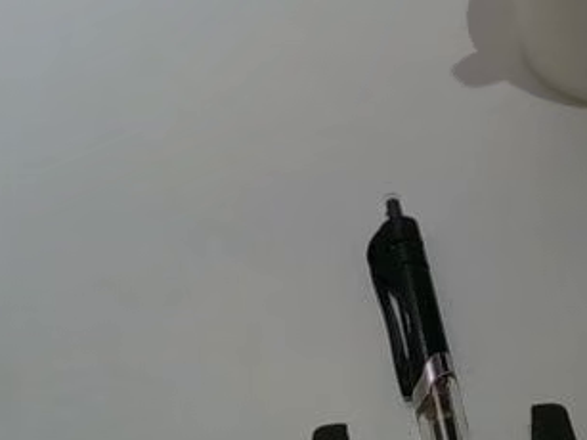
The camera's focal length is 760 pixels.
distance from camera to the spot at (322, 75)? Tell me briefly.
Estimated at 249 mm.
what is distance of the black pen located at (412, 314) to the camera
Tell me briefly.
Roughly 189 mm.
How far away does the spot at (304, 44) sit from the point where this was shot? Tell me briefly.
260 mm.
